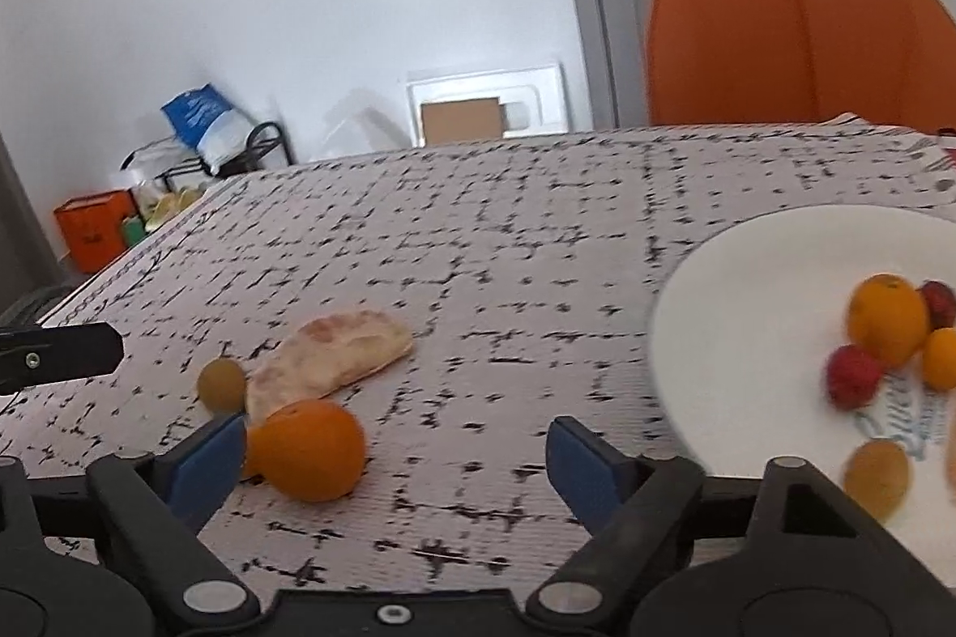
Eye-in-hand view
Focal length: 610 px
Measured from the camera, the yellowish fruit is 276mm away.
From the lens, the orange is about 207mm away.
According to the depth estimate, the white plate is 231mm from the camera.
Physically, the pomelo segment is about 82mm in length.
